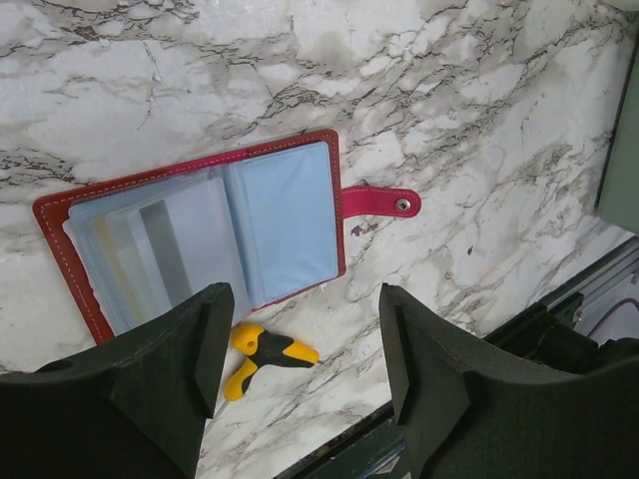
Tell me how far into the scene the point at 595,255 sits, measured from the camera. I need it in cm. No need to be exact. Roughly 58 centimetres
Looking at this photo, what's the depth of the point at 73,305 (cm)? No need to be exact. Roughly 19 centimetres
The point at 197,212 is how far from the point at 73,305 (cm)? No need to be exact. Roughly 8 centimetres
Camera distance of the point at 160,122 (cm)? No need to be exact. Roughly 18 centimetres
How much larger is the depth of the point at 528,140 than that of the point at 197,212 (cm)? No need to be exact. Roughly 17 centimetres
Is the point at 404,138 out past 40 centimetres from the camera? No
